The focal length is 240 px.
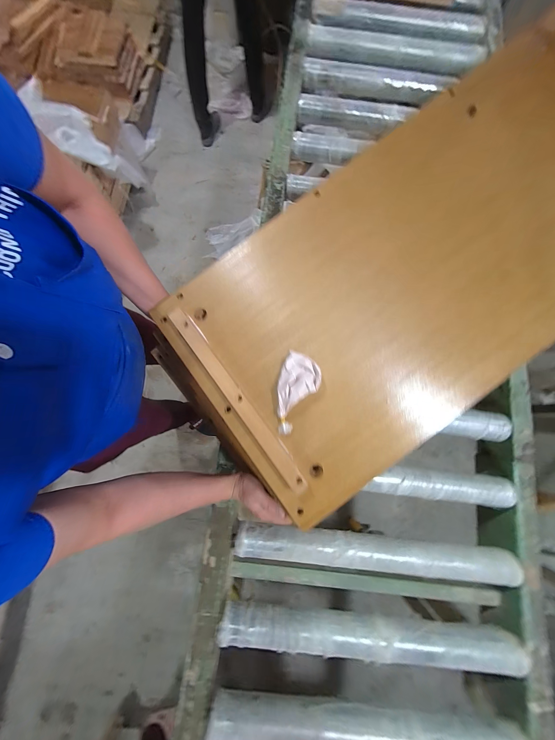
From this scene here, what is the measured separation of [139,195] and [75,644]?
2.30m

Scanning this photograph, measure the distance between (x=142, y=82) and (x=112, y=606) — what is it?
9.525 ft

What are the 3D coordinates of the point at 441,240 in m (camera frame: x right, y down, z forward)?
(0.243, -0.192, 0.349)

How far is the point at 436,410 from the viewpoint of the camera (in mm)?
327

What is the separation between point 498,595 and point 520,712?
0.17 metres

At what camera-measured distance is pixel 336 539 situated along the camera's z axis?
0.48 m

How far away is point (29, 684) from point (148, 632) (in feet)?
1.69

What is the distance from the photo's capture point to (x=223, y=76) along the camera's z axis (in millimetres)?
1630

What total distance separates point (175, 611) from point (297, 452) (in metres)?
1.30

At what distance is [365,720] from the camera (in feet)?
1.43

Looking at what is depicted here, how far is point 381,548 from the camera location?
1.593 feet

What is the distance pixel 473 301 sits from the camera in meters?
0.34

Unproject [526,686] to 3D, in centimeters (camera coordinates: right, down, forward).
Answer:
(47.5, 60.4, 44.8)

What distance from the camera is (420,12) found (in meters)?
0.82

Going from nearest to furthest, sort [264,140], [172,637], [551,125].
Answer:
[551,125]
[172,637]
[264,140]

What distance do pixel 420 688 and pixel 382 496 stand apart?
665mm

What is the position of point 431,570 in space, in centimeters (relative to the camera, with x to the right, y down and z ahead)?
(31.0, 40.4, 47.4)

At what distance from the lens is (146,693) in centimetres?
101.2

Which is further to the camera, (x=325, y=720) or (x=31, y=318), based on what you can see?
(x=325, y=720)

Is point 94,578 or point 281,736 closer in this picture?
point 281,736

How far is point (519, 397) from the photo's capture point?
21.58 inches

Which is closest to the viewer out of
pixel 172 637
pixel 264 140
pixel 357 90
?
pixel 357 90

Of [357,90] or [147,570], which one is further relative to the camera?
[147,570]
